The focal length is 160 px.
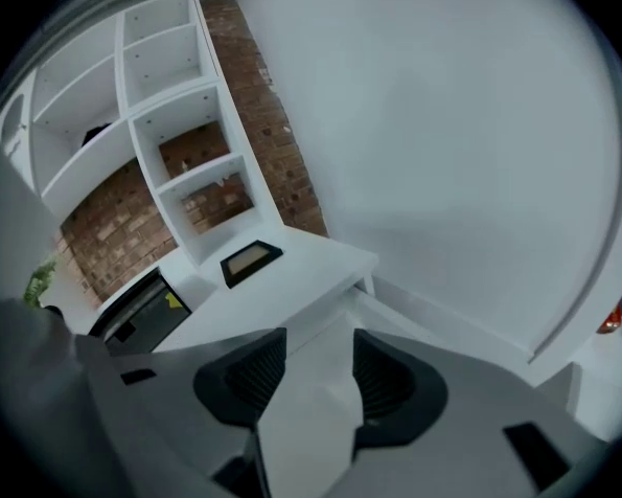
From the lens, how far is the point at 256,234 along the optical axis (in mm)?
495

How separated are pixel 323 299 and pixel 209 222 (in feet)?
2.202

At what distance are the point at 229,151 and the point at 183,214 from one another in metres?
0.328

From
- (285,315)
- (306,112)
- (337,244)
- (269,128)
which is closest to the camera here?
(285,315)

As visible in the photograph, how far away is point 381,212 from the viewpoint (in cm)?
50.7

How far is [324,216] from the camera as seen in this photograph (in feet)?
2.769

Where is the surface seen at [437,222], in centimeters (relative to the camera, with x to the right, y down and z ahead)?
(33.4, -7.2, 34.7)

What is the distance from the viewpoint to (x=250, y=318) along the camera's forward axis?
0.173m

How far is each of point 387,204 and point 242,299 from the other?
1.571ft

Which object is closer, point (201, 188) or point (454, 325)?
point (454, 325)

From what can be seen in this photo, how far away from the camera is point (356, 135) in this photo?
418 mm

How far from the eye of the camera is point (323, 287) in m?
0.184

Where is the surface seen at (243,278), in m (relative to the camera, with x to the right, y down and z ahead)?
(-0.115, 0.050, 0.252)

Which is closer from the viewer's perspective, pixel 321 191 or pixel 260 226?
pixel 260 226

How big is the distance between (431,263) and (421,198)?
0.206 m

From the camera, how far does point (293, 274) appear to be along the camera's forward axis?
0.225 m

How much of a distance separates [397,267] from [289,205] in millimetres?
573

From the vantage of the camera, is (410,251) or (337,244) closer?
(337,244)

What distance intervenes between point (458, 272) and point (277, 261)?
0.482m

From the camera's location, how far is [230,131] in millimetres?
385

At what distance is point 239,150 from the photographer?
1.262ft

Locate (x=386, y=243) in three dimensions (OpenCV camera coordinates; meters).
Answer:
(0.281, -0.022, 0.554)

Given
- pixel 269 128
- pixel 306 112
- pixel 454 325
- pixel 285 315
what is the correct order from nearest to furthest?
1. pixel 285 315
2. pixel 454 325
3. pixel 306 112
4. pixel 269 128
